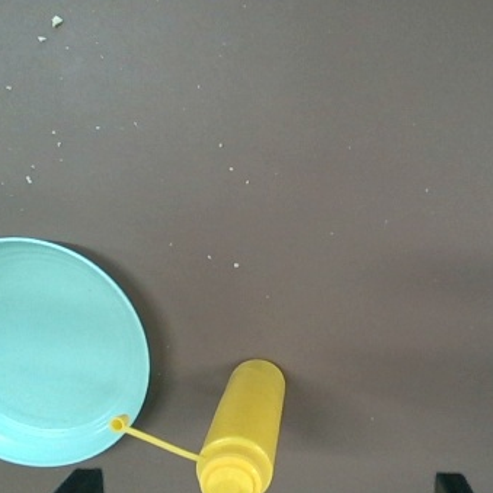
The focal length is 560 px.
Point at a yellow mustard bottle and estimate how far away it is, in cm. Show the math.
Location: (236, 463)
Endpoints: (210, 429), (275, 453)
Size in pixels = √((275 − 210)² + (453 − 429)²) = 69 px
Real size ≈ 4.5 cm
Depth = focal length × real size / size in pixels = 560 × 4.5 / 69 = 36.5 cm
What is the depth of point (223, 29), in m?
0.420
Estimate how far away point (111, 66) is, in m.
0.428
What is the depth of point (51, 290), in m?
0.464
